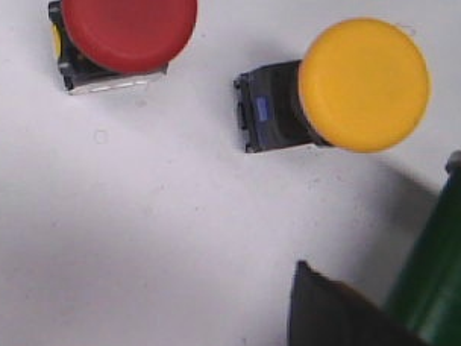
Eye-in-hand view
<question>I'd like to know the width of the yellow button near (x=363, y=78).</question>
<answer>Around 3.8 centimetres across.</answer>
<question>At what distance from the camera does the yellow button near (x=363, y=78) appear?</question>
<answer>About 21.5 centimetres.</answer>
